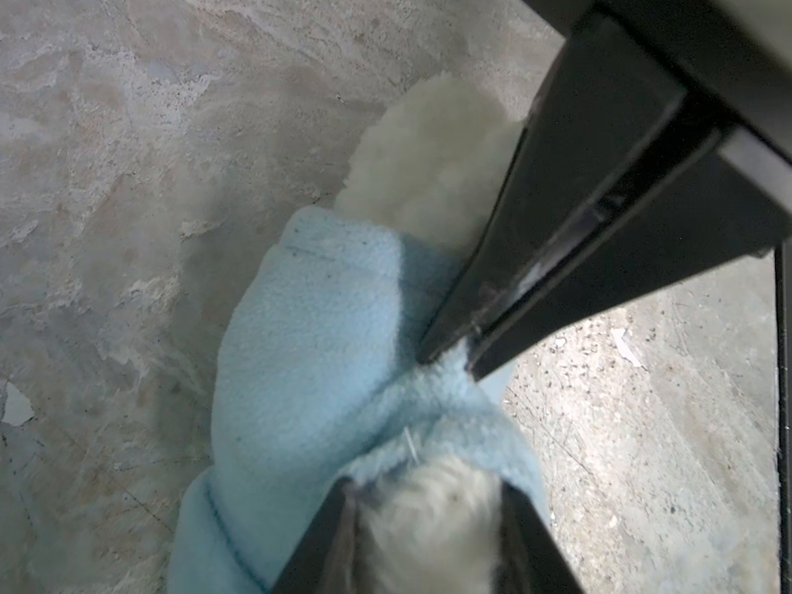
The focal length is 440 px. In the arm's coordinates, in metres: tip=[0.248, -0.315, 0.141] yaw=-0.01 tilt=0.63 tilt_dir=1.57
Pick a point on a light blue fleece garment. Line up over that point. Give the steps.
Light blue fleece garment: at (316, 358)
Spot straight below the gripper: (412, 500)
Error right in the picture ~ -0.025 m
Error up in the picture ~ 0.027 m
Picture right, in the arm's axes = (cos(yaw), sin(yaw)) = (cos(-0.01), sin(-0.01)) = (1.000, -0.010)
Picture up, in the arm's axes = (-sin(yaw), cos(yaw)) = (0.010, 1.000)
Move = error right * picture right + error up * picture up = -0.025 * (1.000, -0.010) + 0.027 * (0.010, 1.000) = (-0.025, 0.027) m
Target = tip + move = (0.248, -0.315) + (-0.025, 0.027) = (0.223, -0.288) m
Distance to move = sqrt((-0.025)**2 + 0.027**2) = 0.037 m
Lined up before the move (within 0.02 m)? 0.037 >= 0.02, so no
